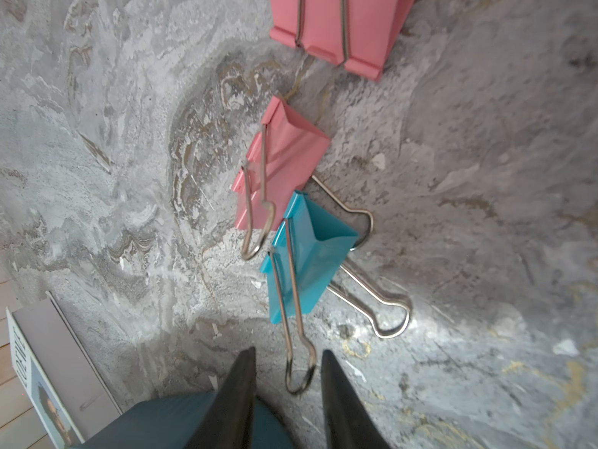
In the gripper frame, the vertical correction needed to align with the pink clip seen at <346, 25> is 0.103 m up.
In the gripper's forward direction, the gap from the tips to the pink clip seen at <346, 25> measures 0.042 m.
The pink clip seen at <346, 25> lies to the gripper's right.
